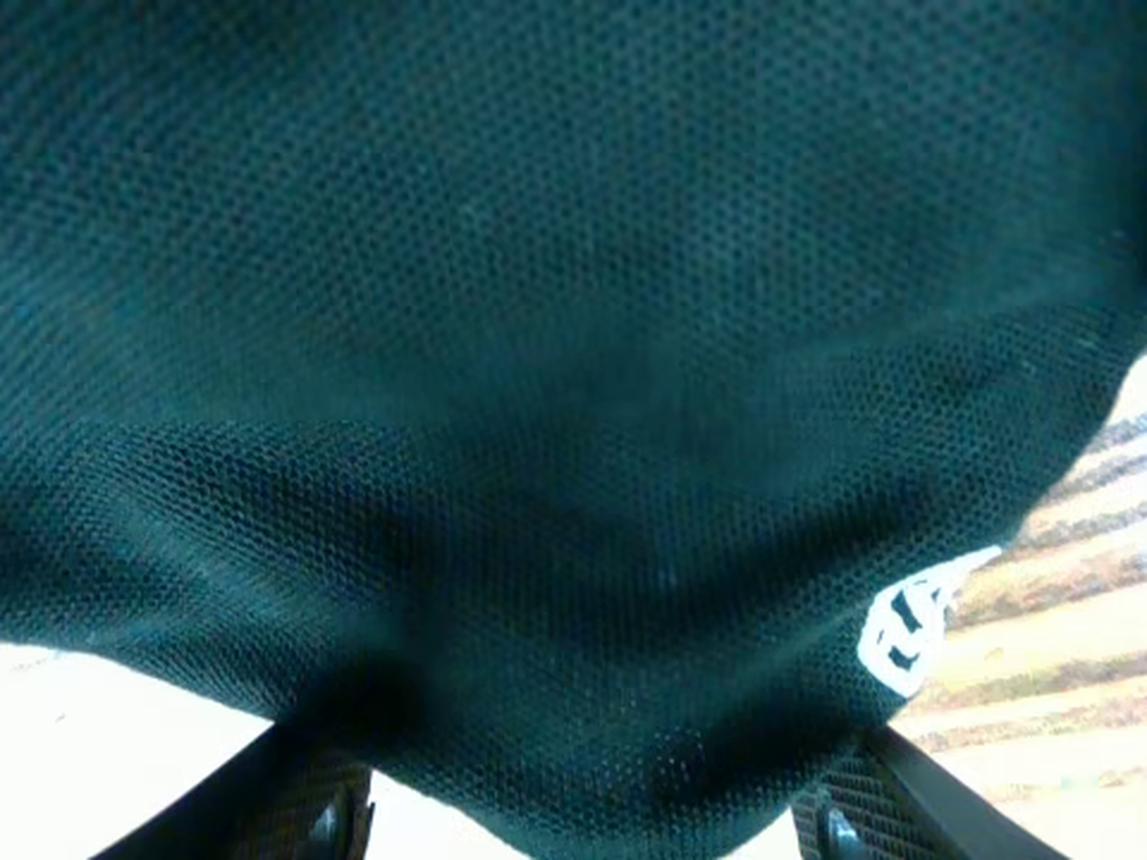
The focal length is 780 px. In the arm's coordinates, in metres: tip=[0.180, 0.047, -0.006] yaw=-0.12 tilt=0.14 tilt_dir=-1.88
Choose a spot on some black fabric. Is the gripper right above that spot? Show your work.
Black fabric: pixel (450, 347)
Going straight down, the gripper lands at: (593, 711)
Gap right in the image ≈ -0.013 m
Gap up in the image ≈ 0.049 m
Image right, in the arm's axes = (cos(yaw), sin(yaw)) = (cos(-0.12), sin(-0.12)) = (0.993, -0.120)
Image up, in the arm's axes = (-sin(yaw), cos(yaw)) = (0.120, 0.993)
Move = gap right × image right + gap up × image up = -0.013 × (0.993, -0.120) + 0.049 × (0.120, 0.993) = (-0.007, 0.050) m
New position = tip + move = (0.180, 0.047) + (-0.007, 0.050) = (0.173, 0.097) m
Length of the move = √((-0.007)² + 0.050²) = 0.050 m
Lined up (within 0.02 m)? 0.050 ≥ 0.02, so no
